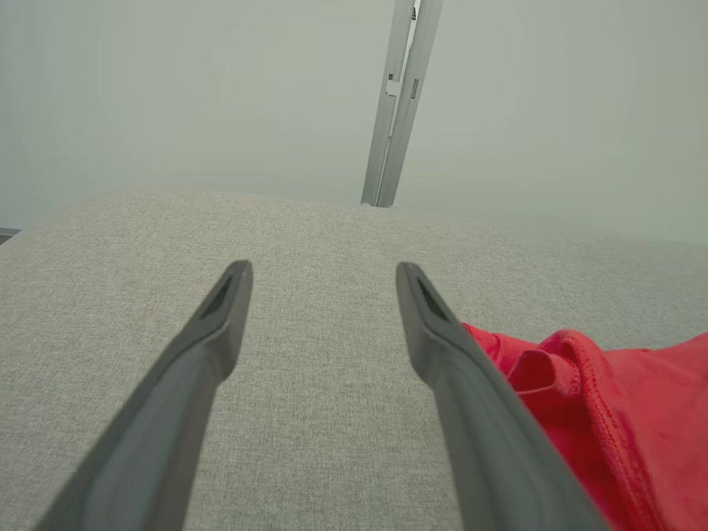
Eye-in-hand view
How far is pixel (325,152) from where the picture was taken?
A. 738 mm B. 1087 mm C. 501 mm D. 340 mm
A
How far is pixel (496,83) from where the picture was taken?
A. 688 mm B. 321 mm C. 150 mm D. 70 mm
A
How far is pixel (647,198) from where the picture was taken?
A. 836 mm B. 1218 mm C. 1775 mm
A
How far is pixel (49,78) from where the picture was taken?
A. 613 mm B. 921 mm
A
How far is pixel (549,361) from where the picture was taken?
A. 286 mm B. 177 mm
B
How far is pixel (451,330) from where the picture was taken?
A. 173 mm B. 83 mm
B
